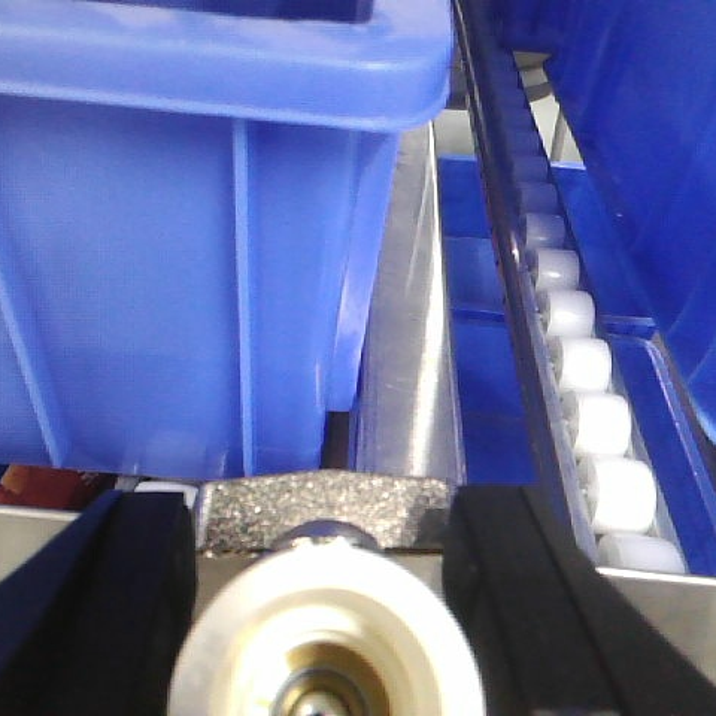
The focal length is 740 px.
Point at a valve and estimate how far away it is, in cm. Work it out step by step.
Position in the image: (322, 634)
Endpoints: (199, 618), (452, 618)
Apparent size = 452 - 199 = 253 px
True size ~ 3.1 cm
Depth = focal length * true size / apparent size = 740 * 3.1 / 253 = 9.1 cm
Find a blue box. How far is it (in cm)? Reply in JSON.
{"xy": [133, 254], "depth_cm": 20.5}
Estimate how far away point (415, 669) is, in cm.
8.6
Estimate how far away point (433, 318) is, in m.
0.32
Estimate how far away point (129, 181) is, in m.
0.19
